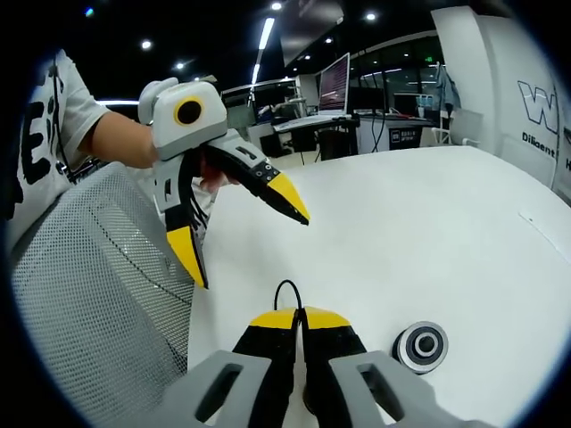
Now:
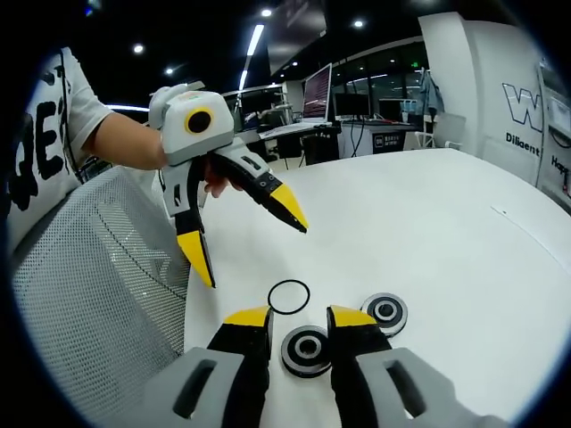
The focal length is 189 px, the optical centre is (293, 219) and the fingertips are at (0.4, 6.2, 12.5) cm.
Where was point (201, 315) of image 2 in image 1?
[202, 322]
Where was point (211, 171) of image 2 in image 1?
[206, 165]
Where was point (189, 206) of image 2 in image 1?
[180, 201]
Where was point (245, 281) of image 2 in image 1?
[245, 282]
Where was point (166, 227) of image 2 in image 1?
[159, 226]
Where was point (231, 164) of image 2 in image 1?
[225, 155]
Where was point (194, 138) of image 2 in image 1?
[184, 130]
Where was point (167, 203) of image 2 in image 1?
[157, 199]
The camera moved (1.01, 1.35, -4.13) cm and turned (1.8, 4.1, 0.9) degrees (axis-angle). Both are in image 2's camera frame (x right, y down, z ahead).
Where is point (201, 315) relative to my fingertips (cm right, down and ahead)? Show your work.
Same point in image 1: (202, 322)
Lens distortion: too large to triangulate
Depth: about 16.6 cm
Right of the camera: about -9.8 cm
Down from the camera: about 10.3 cm
Offset = (right, down, depth) - fingertips = (-9.8, 10.3, 16.6) - (0.4, 6.2, 12.5) = (-10.2, 4.1, 4.1) cm
If I closed now, would that point be between the fingertips? no
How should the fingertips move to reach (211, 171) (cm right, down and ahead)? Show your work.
Same point in image 1: (206, 165)
Lens distortion: too large to triangulate
Depth: about 20.5 cm
Right of the camera: about -9.8 cm
Down from the camera: about -5.6 cm
Offset = (right, down, depth) - fingertips = (-9.8, -5.6, 20.5) - (0.4, 6.2, 12.5) = (-10.2, -11.8, 8.0) cm
If I closed now, would that point be between the fingertips? no
